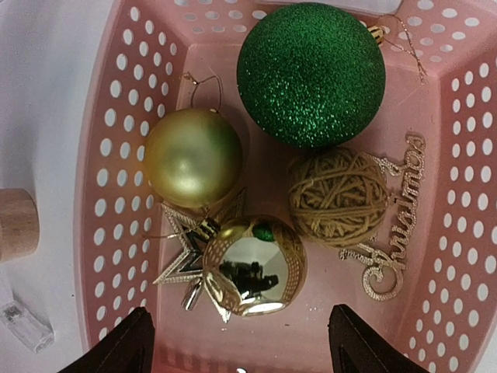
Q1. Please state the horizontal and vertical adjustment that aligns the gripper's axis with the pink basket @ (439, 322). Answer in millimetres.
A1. Right by 122 mm; down by 39 mm.

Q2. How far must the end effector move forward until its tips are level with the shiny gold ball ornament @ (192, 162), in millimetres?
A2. Roughly 67 mm.

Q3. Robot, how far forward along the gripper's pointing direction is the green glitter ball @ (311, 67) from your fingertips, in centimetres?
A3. Roughly 5 cm.

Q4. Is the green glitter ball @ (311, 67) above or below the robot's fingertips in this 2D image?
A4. Above.

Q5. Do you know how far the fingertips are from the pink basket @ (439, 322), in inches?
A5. Roughly 5 in.

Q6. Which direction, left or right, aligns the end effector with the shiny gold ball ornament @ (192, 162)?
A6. Left.

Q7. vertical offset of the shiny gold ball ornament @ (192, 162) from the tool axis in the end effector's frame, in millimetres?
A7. Up by 39 mm.

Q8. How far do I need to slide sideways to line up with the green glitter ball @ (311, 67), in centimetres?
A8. Right by 3 cm.

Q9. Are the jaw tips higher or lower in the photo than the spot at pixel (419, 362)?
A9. Higher.

